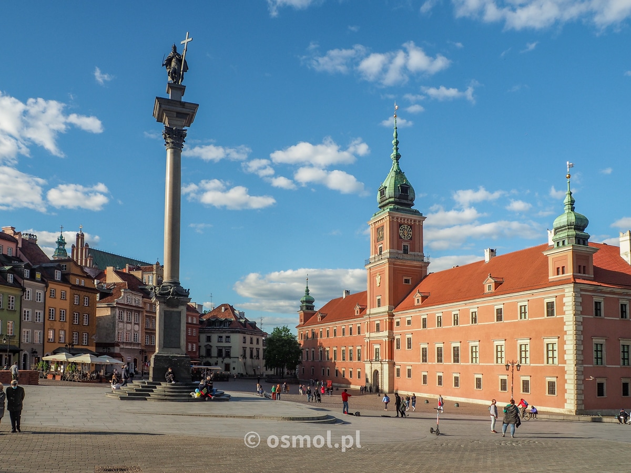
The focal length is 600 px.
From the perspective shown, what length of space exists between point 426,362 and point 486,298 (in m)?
14.5

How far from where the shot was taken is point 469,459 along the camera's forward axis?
20.4m

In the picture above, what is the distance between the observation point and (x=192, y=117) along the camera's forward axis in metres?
40.7

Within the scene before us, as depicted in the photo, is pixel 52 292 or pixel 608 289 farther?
pixel 52 292

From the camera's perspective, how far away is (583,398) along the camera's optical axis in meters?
48.6

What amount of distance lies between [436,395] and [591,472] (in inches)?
2074

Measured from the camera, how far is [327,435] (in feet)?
80.2

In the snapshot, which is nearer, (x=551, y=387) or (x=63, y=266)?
(x=551, y=387)

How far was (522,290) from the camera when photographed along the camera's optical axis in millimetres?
56397

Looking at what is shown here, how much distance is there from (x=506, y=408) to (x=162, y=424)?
16138mm

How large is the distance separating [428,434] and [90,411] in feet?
53.3

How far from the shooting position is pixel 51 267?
241 ft

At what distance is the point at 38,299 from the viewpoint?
68735 millimetres

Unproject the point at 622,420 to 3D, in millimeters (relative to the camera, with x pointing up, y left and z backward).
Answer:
(-13219, -22040, -43540)

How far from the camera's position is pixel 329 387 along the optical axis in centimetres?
7430

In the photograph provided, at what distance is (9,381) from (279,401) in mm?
20836

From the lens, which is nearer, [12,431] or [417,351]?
[12,431]

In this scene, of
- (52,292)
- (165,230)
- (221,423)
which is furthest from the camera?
(52,292)

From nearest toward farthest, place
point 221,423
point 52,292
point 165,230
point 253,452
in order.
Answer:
point 253,452 < point 221,423 < point 165,230 < point 52,292

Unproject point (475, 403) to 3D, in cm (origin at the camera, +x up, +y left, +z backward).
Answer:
(-1707, -1631, -6178)

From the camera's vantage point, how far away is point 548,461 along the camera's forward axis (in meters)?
20.8

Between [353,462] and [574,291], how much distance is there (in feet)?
124

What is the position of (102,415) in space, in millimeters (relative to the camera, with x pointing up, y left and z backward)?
(-7980, 9454, -26549)
